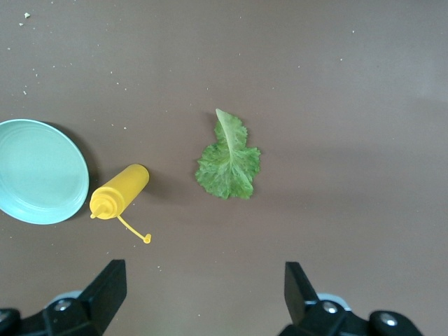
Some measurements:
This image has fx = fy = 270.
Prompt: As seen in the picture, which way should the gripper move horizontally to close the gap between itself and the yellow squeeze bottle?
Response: left

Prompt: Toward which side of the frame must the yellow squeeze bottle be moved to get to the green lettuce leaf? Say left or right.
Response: right

